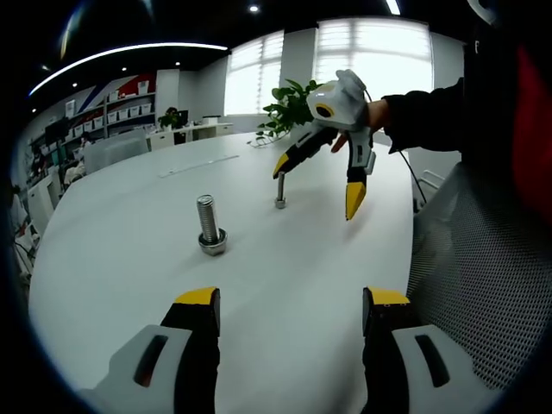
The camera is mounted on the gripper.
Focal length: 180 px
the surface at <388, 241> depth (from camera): 25.4 centimeters
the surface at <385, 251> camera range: 23.2 centimeters
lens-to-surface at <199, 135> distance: 318.9 centimeters
